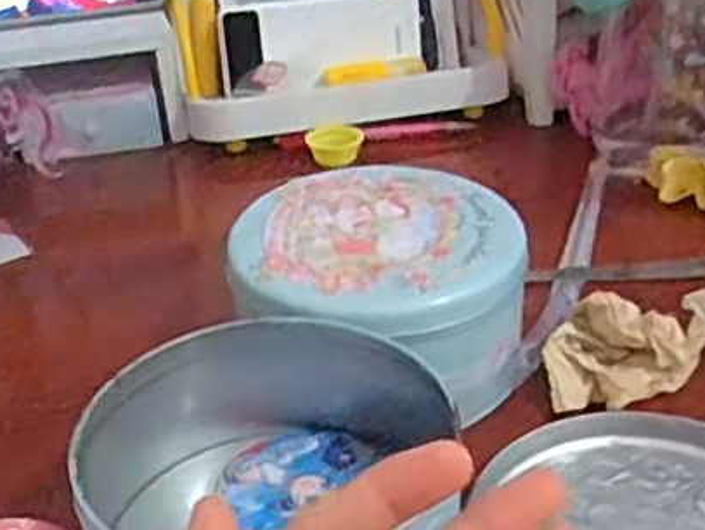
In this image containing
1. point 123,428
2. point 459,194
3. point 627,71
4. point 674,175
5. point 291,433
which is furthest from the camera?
point 627,71

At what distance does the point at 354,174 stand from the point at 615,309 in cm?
13.9

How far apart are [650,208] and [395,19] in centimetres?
23.6

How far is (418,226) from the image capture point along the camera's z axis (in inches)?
18.02

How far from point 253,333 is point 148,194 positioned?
341mm

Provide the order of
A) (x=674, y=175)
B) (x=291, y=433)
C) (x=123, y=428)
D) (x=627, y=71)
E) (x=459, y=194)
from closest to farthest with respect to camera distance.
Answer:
1. (x=123, y=428)
2. (x=291, y=433)
3. (x=459, y=194)
4. (x=674, y=175)
5. (x=627, y=71)

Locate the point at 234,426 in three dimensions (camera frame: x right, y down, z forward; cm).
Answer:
(-4.9, 6.7, 42.3)

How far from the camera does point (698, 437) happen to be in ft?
1.40

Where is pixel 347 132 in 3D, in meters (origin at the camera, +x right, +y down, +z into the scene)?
(-0.003, -0.087, 0.677)

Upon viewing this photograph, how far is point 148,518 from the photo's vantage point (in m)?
0.41

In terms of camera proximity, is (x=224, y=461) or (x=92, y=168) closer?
(x=224, y=461)

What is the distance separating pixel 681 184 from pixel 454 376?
10.07 inches

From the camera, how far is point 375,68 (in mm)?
732

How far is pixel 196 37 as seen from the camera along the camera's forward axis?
2.461ft

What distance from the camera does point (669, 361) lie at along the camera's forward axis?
45.6cm

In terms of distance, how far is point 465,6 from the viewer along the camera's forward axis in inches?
30.70

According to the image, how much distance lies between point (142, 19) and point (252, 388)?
378 millimetres

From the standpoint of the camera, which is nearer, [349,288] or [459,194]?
[349,288]

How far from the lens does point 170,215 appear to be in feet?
2.39

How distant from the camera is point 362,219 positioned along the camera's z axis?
0.46 m

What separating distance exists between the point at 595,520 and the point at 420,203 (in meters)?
0.16

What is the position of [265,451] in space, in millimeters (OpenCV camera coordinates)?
(-36, 77, 423)
